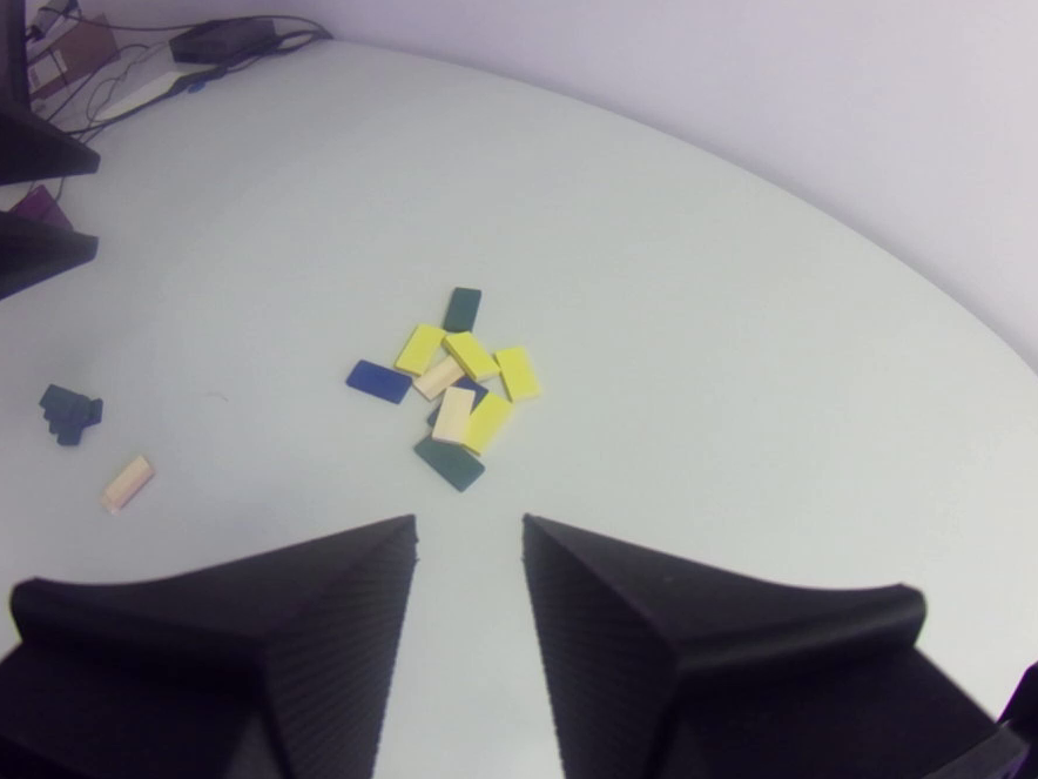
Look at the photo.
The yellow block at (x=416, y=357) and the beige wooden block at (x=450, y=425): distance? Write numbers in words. Six centimetres
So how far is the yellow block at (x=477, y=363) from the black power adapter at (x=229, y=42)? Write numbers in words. Eighty-three centimetres
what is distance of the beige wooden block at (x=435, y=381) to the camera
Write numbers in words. Thirty-six centimetres
